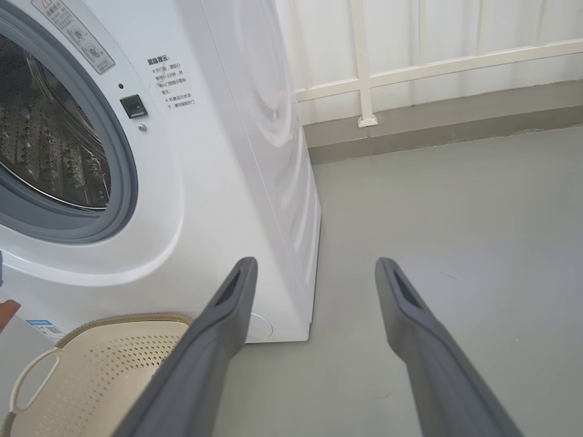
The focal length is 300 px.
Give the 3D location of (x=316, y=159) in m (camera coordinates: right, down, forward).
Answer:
(0.095, -0.221, 1.139)

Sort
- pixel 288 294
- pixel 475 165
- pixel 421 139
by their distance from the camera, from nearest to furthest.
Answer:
pixel 288 294
pixel 475 165
pixel 421 139

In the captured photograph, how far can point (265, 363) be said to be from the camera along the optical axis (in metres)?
0.545

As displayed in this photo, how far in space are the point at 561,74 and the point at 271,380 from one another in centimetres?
142.4

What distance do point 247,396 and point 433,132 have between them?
96.4 centimetres

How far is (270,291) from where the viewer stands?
0.457 metres

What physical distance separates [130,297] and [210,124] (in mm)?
356

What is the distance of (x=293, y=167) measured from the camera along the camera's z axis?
1.891ft

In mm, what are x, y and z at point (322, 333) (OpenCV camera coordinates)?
(59, 215, 563)

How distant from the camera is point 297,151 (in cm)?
63.9

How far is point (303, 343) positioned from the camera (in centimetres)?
55.7

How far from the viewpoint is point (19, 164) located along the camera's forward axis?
50.1 cm

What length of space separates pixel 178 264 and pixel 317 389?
0.296 metres

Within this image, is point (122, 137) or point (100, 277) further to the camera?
point (100, 277)

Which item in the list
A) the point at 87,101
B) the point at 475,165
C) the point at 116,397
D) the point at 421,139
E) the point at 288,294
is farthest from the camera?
the point at 421,139

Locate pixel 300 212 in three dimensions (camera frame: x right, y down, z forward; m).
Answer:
(0.019, -0.012, 0.599)

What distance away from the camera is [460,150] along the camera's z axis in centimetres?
97.4

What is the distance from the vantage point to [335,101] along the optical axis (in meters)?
1.188

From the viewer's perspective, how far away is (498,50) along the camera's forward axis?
0.978m

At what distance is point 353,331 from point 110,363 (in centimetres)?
46.0

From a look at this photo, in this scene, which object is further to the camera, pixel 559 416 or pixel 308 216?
pixel 308 216

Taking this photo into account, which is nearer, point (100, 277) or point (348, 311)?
point (100, 277)

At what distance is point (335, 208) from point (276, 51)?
1.559 feet
